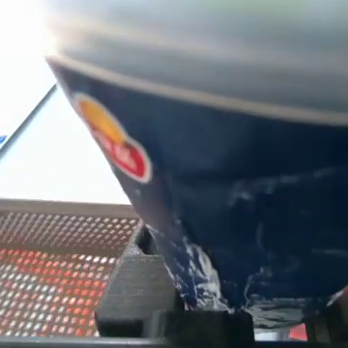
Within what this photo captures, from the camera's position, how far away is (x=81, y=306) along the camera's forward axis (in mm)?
392

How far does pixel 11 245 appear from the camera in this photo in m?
0.453

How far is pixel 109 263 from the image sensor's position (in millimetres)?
420

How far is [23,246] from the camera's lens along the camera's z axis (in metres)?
0.449

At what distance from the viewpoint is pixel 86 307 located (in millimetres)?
390

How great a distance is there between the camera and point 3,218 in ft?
1.385
